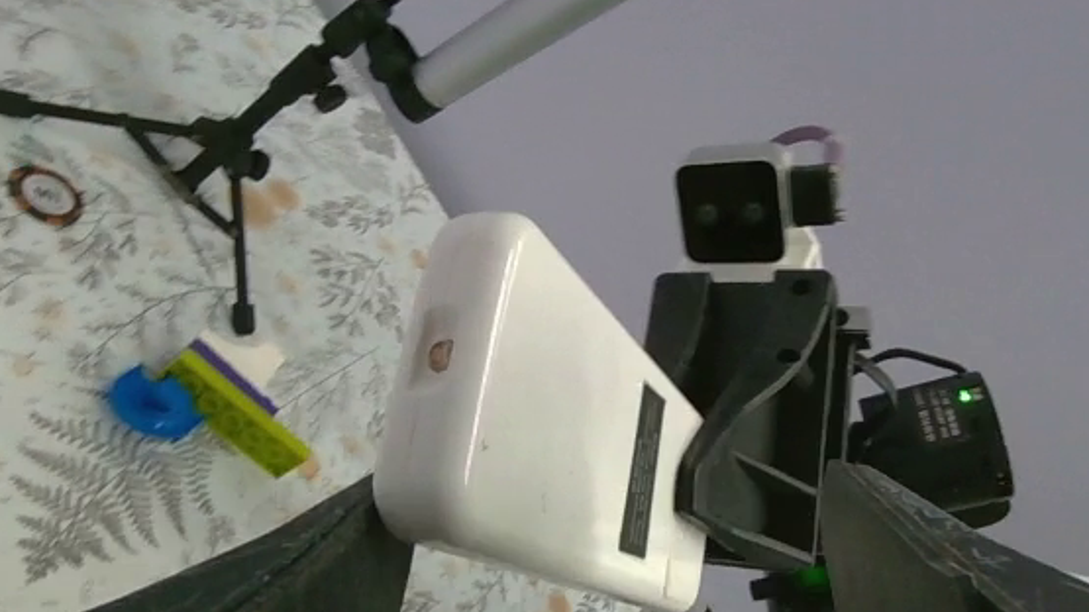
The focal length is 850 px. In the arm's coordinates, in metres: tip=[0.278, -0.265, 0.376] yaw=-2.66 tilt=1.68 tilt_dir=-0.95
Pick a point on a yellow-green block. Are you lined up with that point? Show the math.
Yellow-green block: pixel (240, 410)
Where the gripper would land if it went straight down: (600, 495)
Offset right in the image ≈ 0.035 m (as if seen from straight overhead; perspective puts the point's pixel left of the landing spot)
Offset up in the image ≈ 0.270 m
Image right, in the arm's axes = (cos(yaw), sin(yaw)) = (cos(-2.66), sin(-2.66)) = (-0.886, -0.463)
Image up, in the arm's axes = (-sin(yaw), cos(yaw)) = (0.463, -0.886)
Move = offset right × image right + offset up × image up = 0.035 × (-0.886, -0.463) + 0.270 × (0.463, -0.886) = (0.094, -0.255) m
New position = tip + move = (0.278, -0.265) + (0.094, -0.255) = (0.372, -0.520) m
Distance to move = √(0.094² + (-0.255)²) = 0.272 m
Lined up (within 0.02 m)? 0.272 ≥ 0.02, so no
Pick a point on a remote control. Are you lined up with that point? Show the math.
Remote control: pixel (540, 410)
Where the gripper would land if it went straight down: (600, 495)
Offset right in the image ≈ -0.024 m
Offset up in the image ≈ -0.003 m
Image right, in the arm's axes = (cos(yaw), sin(yaw)) = (cos(-2.66), sin(-2.66)) = (-0.886, -0.463)
Image up, in the arm's axes = (-sin(yaw), cos(yaw)) = (0.463, -0.886)
Move = offset right × image right + offset up × image up = -0.024 × (-0.886, -0.463) + (-0.003) × (0.463, -0.886) = (0.020, 0.014) m
New position = tip + move = (0.278, -0.265) + (0.020, 0.014) = (0.298, -0.251) m
Distance to move = √(0.020² + 0.014²) = 0.024 m
Lined up (within 0.02 m)? 0.024 ≥ 0.02, so no
